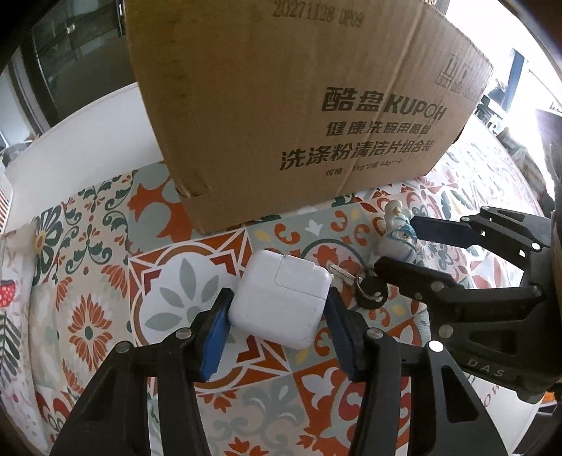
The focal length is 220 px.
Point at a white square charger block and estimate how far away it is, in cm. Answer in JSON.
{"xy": [281, 292], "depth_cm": 10.0}
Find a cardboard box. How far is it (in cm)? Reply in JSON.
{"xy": [278, 106], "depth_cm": 7.1}
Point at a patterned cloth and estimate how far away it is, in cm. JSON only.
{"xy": [125, 268], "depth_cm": 12.6}
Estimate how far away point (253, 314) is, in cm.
9.5
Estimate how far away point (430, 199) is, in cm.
18.2
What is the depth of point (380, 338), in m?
0.07
